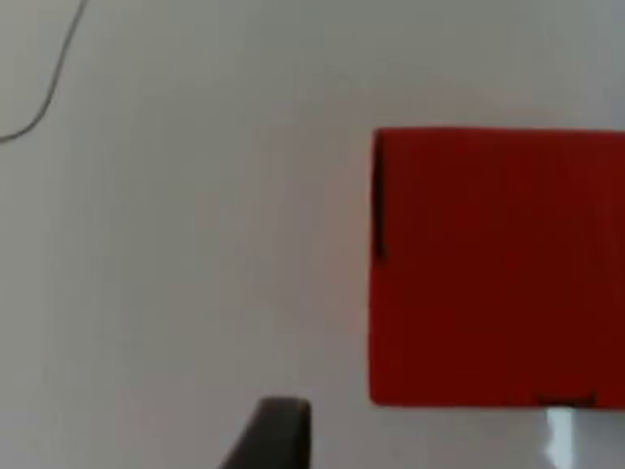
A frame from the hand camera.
camera to the point at (530, 333) distance pls
Reply in plain English.
The point at (530, 333) sits about 0.172 m away.
If you measured straight from the point at (530, 333) to the point at (0, 107) with a ruler, what would you get? Reply in plain English.
0.135 m
For this image, is the camera closer to the point at (515, 156) or not, when compared with the point at (174, 258)?
Yes.
